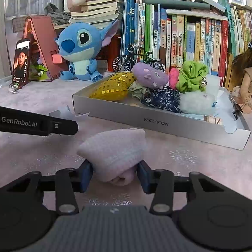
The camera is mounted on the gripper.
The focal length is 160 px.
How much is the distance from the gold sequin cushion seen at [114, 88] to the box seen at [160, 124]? around 4.3 inches
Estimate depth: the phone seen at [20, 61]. around 17.0 inches
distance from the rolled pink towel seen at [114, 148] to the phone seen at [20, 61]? around 20.6 inches
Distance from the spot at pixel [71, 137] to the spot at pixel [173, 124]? around 5.8 inches
